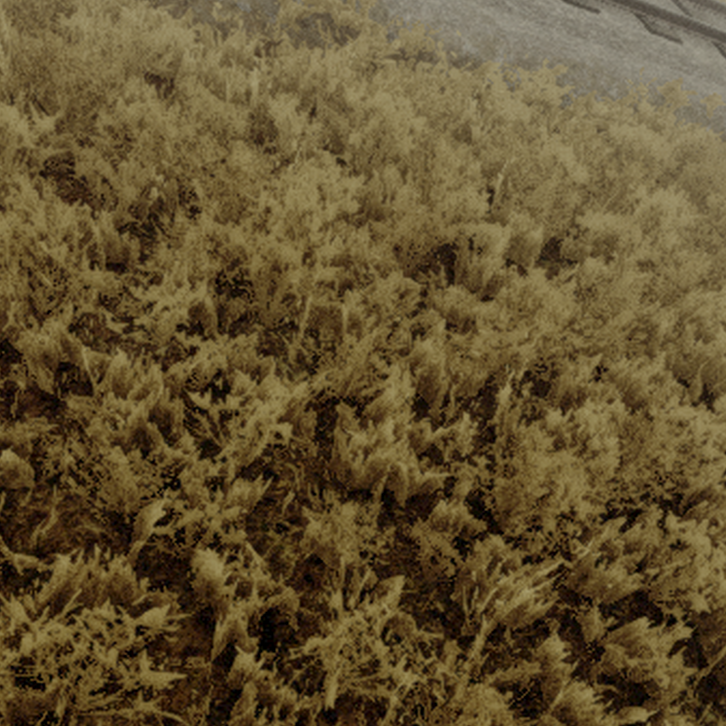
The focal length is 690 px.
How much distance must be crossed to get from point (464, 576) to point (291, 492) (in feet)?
3.16

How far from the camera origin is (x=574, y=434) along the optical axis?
4.08 m

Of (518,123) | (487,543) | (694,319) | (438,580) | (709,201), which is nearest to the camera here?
(487,543)

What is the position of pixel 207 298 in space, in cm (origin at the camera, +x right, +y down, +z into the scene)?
(-80, -35, 393)

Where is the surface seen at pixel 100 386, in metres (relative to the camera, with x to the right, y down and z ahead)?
(-1.19, 0.11, 3.49)

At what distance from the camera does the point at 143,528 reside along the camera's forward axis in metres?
3.07

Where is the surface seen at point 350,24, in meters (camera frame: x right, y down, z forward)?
(-0.08, -3.21, 6.65)

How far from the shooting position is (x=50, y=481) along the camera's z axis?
3.35 meters

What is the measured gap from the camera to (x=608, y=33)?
824cm

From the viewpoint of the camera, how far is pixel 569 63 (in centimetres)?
742

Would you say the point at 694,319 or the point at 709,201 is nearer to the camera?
the point at 694,319

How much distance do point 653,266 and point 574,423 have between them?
2.51 metres

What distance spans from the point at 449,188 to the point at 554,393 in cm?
202

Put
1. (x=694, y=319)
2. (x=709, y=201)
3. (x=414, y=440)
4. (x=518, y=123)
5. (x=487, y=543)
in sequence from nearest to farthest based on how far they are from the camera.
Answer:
(x=487, y=543), (x=414, y=440), (x=694, y=319), (x=709, y=201), (x=518, y=123)

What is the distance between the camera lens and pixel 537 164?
236 inches

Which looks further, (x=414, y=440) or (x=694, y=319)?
(x=694, y=319)

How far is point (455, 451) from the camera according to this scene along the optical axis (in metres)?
4.02

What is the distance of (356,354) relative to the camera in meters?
3.74

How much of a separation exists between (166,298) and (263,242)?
56cm

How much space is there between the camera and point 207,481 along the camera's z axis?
137 inches

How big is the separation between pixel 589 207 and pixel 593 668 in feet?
13.4

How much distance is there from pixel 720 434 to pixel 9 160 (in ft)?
15.1

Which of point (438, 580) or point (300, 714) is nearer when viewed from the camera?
point (300, 714)
